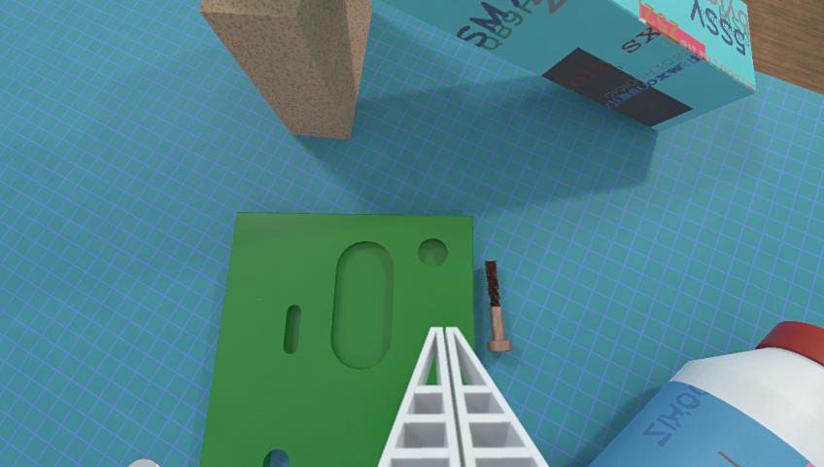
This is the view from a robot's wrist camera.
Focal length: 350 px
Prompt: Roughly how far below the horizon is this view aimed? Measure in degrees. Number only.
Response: 77

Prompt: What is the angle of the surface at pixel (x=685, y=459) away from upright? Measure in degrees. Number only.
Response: 37

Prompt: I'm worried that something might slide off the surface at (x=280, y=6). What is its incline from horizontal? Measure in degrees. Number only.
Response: 0

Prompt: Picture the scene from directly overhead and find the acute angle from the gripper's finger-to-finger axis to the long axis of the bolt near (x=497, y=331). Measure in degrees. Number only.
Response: 87

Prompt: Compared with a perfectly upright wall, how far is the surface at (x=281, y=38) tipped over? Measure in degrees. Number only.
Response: 0

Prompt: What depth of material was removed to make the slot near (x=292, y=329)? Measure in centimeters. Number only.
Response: 0.5

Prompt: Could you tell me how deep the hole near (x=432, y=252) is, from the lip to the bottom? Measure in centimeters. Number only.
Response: 0.5

